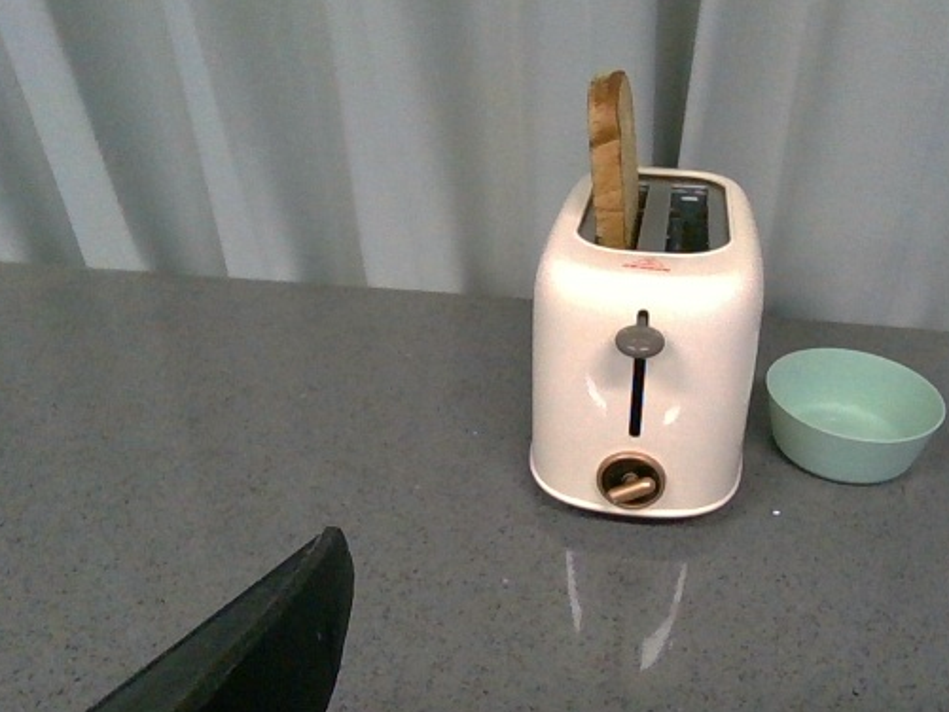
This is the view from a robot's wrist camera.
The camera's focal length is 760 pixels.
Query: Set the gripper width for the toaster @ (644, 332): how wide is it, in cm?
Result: Approximately 12.0 cm.
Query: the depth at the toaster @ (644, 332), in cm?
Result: Maybe 37.0 cm.
